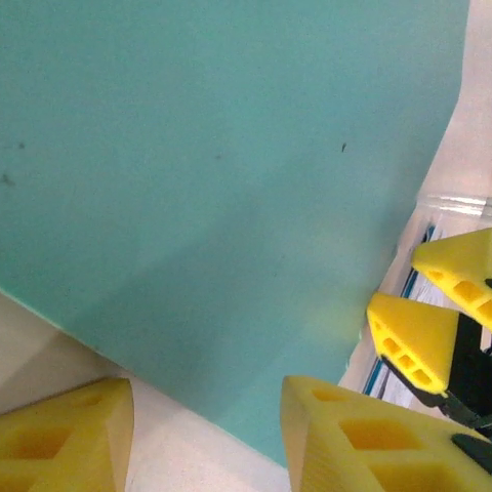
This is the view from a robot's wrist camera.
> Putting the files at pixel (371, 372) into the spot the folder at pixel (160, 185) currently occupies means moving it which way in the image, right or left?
left
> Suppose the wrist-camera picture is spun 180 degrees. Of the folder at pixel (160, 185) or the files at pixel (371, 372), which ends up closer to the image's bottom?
the folder
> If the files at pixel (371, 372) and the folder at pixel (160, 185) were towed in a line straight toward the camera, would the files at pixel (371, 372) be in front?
no
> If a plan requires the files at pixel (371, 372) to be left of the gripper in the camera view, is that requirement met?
no
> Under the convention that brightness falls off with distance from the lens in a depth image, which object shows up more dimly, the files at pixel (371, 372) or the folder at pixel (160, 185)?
the files
